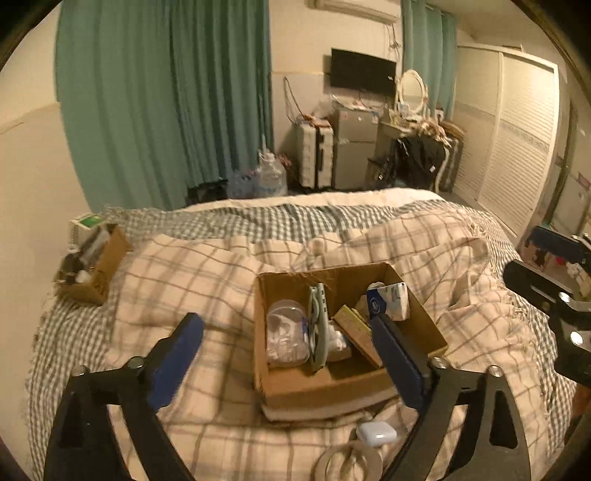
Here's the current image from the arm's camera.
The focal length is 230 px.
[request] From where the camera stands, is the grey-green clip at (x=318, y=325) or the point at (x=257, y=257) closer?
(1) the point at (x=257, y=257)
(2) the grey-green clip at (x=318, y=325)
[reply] (2) the grey-green clip at (x=318, y=325)
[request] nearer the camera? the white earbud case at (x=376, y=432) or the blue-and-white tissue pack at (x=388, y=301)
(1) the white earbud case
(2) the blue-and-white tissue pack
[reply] (1) the white earbud case
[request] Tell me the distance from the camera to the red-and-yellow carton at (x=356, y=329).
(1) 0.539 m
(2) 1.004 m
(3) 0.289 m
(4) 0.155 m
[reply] (3) 0.289 m
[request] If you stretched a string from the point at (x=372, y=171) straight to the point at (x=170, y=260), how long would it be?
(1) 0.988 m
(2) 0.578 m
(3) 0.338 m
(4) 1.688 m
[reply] (4) 1.688 m
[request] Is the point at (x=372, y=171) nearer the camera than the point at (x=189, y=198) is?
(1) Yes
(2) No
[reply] (1) Yes
